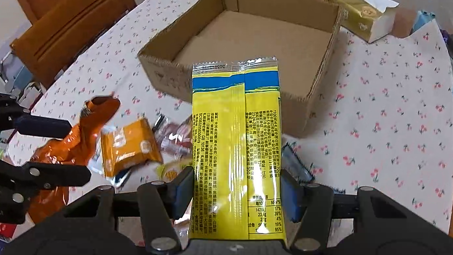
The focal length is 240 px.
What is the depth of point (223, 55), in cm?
41.0
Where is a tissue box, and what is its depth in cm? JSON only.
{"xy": [371, 17], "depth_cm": 38.0}
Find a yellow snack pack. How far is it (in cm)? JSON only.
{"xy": [236, 118], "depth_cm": 15.1}
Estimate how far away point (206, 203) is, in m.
0.13
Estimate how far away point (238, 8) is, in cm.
48.8
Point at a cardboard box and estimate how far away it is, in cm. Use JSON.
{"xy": [232, 24], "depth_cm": 46.8}
